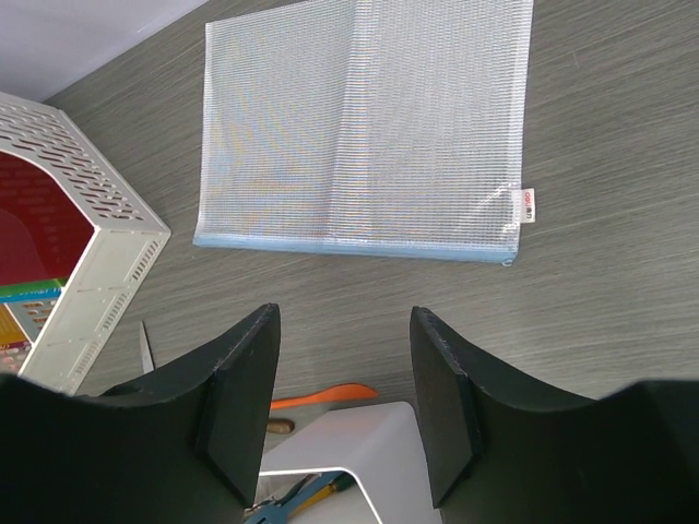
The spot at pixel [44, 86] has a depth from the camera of 547mm.
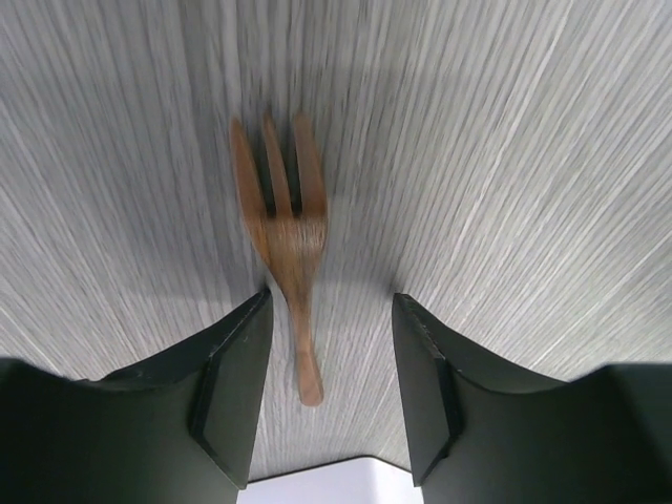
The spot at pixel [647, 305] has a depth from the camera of 166mm.
